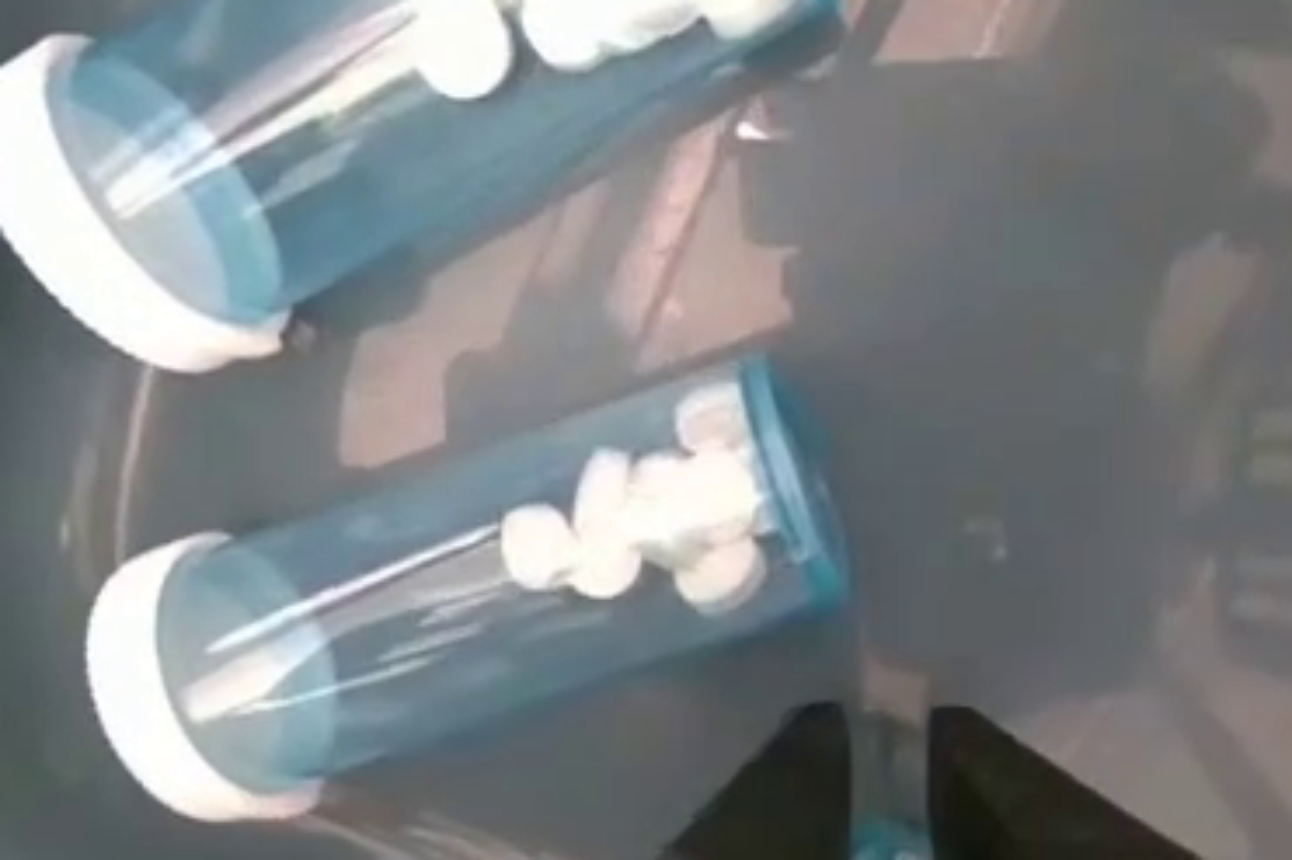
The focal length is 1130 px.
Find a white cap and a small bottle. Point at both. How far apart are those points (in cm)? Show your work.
White cap: pixel (78, 259), depth ~ 8.3 cm
Small bottle: pixel (614, 541), depth ~ 9.7 cm
Offset in the image plane ~ 4.3 cm
Depth offset = 9.7 - 8.3 = 1.4 cm
Distance = sqrt(offset in the image plane**2 + depth offset**2) = sqrt(4.3**2 + 1.4**2) = 4.5 cm
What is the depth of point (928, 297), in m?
0.103
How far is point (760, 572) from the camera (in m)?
0.098
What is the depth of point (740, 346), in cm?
10.6
